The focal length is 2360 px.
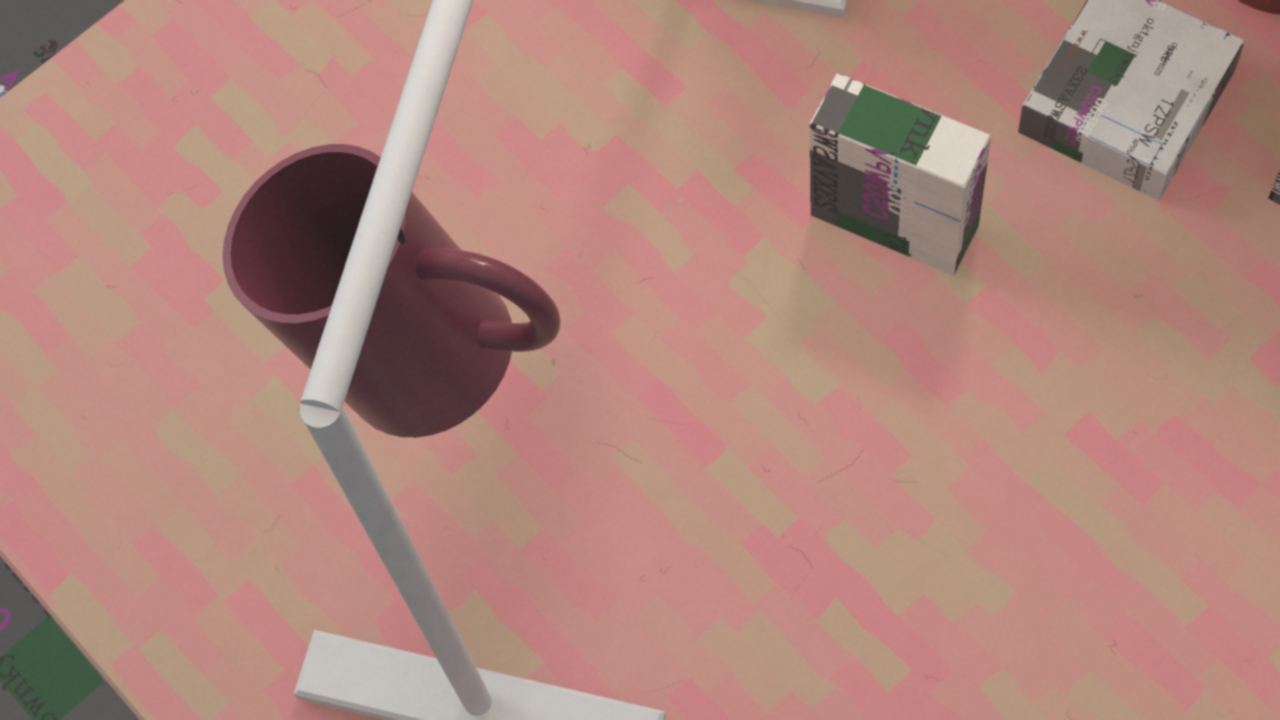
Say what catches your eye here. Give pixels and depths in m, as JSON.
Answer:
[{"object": "box", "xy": [1131, 90], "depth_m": 1.095}]

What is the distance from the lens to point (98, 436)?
1.095 meters

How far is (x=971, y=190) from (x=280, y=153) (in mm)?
340

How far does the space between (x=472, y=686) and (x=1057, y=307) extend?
0.325 meters

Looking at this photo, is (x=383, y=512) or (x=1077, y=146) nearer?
(x=383, y=512)

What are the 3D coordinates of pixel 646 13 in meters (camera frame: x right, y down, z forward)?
(0.003, -0.171, 1.162)

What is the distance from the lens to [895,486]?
1.058 metres

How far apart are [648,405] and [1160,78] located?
0.283 metres

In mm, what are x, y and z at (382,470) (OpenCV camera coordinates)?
(-118, 51, 1078)

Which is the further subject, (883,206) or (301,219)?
(883,206)

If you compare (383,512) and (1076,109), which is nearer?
(383,512)

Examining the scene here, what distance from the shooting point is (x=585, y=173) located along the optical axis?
1130mm

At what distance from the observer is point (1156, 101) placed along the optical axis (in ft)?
3.583

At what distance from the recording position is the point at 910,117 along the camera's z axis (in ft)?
3.366

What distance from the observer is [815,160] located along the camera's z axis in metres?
1.058

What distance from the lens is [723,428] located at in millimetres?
1074

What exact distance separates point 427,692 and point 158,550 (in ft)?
0.482

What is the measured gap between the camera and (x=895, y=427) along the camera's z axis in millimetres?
1069
